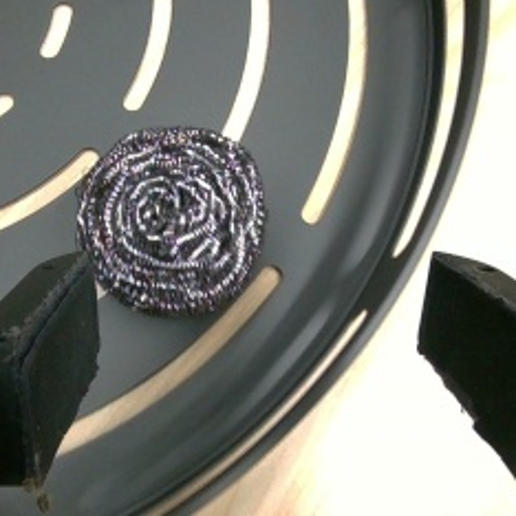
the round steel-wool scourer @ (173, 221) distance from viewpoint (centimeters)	13.3
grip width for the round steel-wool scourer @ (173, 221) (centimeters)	5.4
